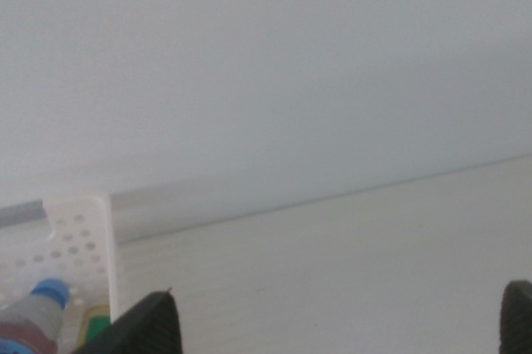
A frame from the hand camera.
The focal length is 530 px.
Input: What two moves in the plane normal to the approach direction would put the TCP in line with the bottle at 9,352?
A. left: 9 inches; down: 7 inches B. left: 9 inches; up: 7 inches C. right: 9 inches; down: 7 inches D. right: 9 inches; up: 7 inches
Output: A. left: 9 inches; down: 7 inches
Input: Depth reading at the bottle at 9,352?
A. 7 inches B. 15 inches C. 23 inches D. 10 inches
Output: B. 15 inches
